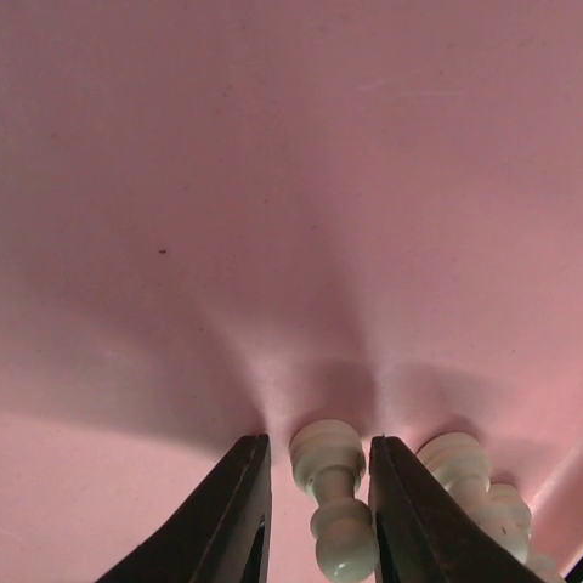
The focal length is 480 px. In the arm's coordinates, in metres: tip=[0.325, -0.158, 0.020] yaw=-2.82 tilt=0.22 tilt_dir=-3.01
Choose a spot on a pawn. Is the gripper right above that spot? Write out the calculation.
Pawn: at (453, 458)
Spot straight below the gripper: (322, 465)
Gap right in the image ≈ 0.028 m
Gap up in the image ≈ -0.003 m
Image right, in the arm's axes = (cos(yaw), sin(yaw)) = (cos(-2.82), sin(-2.82)) = (-0.949, -0.316)
Image up, in the arm's axes = (-sin(yaw), cos(yaw)) = (0.316, -0.949)
Move = gap right × image right + gap up × image up = 0.028 × (-0.949, -0.316) + (-0.003) × (0.316, -0.949) = (-0.028, -0.006) m
Goal = tip + move = (0.325, -0.158) + (-0.028, -0.006) = (0.297, -0.164) m
Length of the move = √((-0.028)² + (-0.006)²) = 0.029 m
Lined up (within 0.02 m)? 0.029 ≥ 0.02, so no
